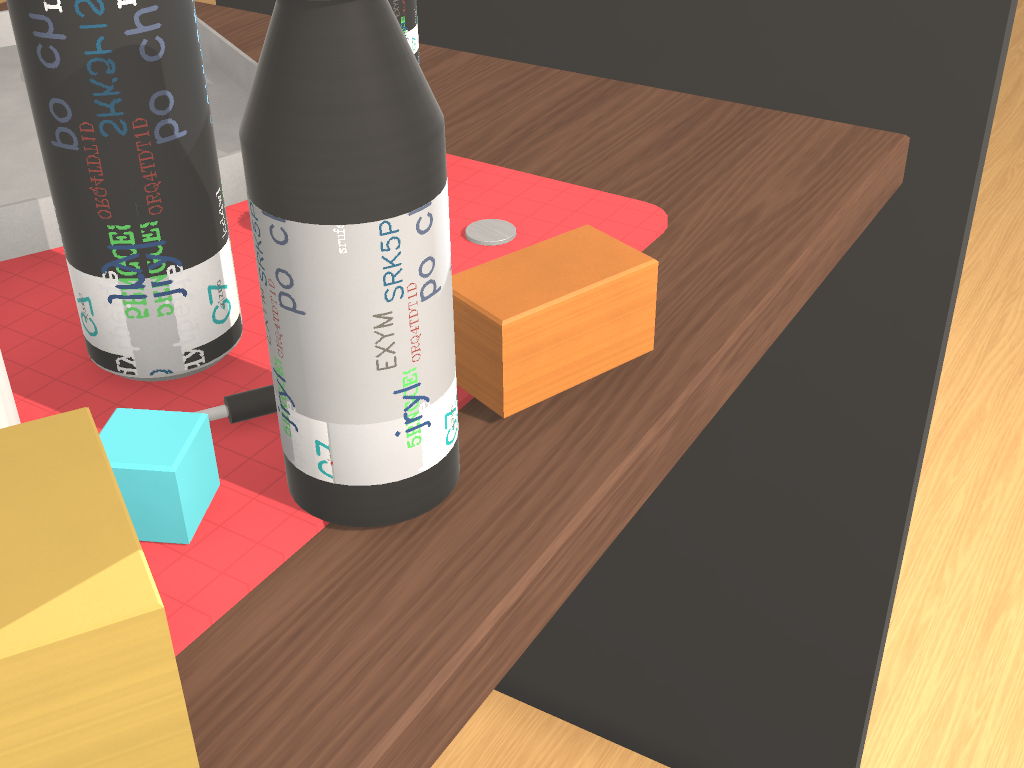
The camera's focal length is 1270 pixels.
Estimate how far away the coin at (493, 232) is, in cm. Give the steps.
Real size ~ 2.0 cm
Endpoints: (465, 232), (515, 232)
Size in the image = 515 - 465 = 50 px
Depth = focal length * real size / size in the image = 1270 * 2.0 / 50 = 50.8 cm
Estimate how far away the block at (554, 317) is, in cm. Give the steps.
Real size ~ 4.8 cm
Endpoints: (528, 247), (580, 383)
Size in the image = sqrt((580 - 528)**2 + (383 - 247)**2) = 146 px
Depth = focal length * real size / size in the image = 1270 * 4.8 / 146 = 41.8 cm
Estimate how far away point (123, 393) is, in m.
0.419
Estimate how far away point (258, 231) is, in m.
0.322
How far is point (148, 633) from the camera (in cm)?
24.8
